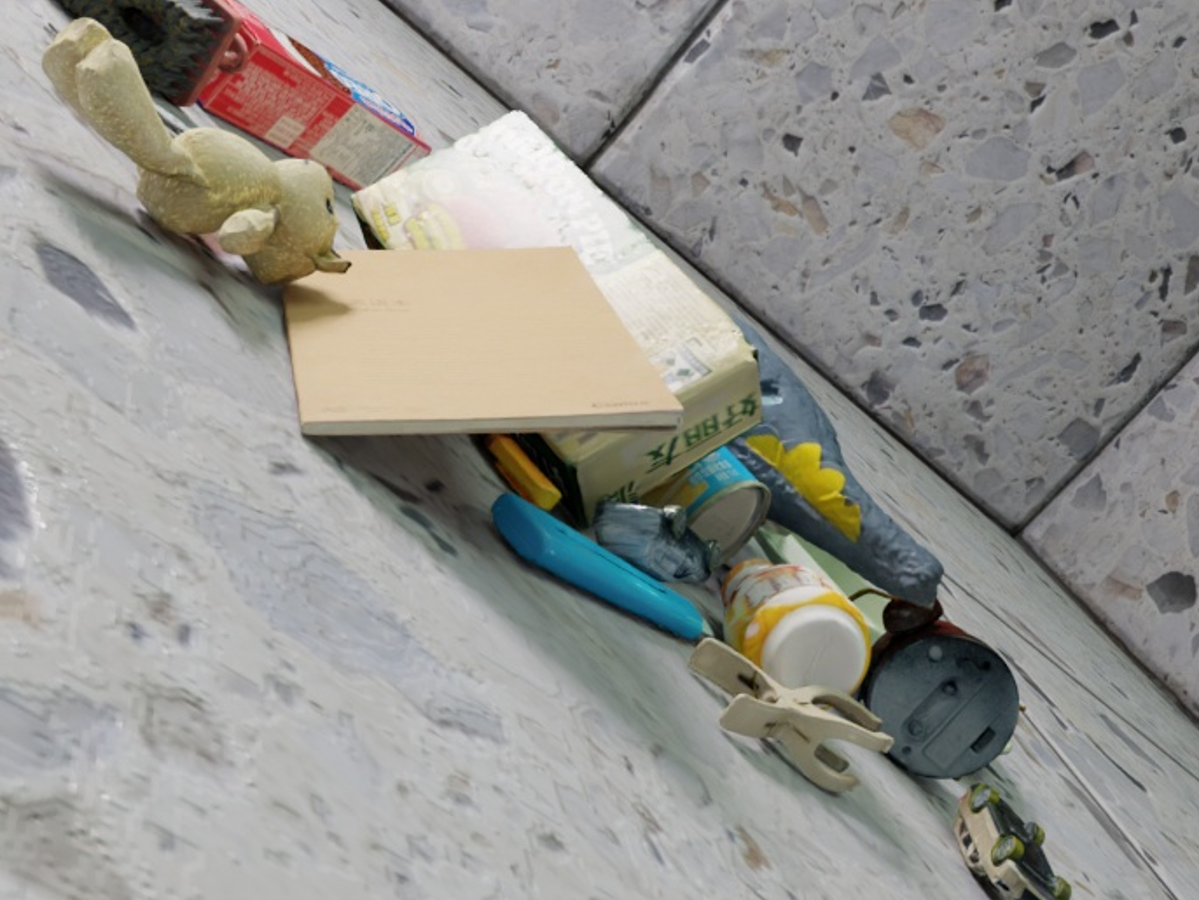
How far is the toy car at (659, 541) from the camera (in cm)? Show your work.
Endpoints: (598, 508), (713, 565)
Physical size ≈ 6.2 cm
Apparent size = √((713 − 598)² + (565 − 508)²) = 128 px
Focal length ≈ 1600 px
Depth = focal length × physical size / apparent size = 1600 × 6.2 / 128 = 77.5 cm
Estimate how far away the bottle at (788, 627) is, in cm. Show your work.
Endpoints: (724, 628), (868, 628)
Physical size ≈ 7.1 cm
Apparent size = 868 − 724 = 144 px
Depth = focal length × physical size / apparent size = 1600 × 7.1 / 144 = 78.9 cm
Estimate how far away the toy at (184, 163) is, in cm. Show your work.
Endpoints: (41, 66), (350, 265)
Physical size ≈ 15.7 cm
Apparent size = √((350 − 41)² + (265 − 66)²) = 368 px
Depth = focal length × physical size / apparent size = 1600 × 15.7 / 368 = 68.3 cm
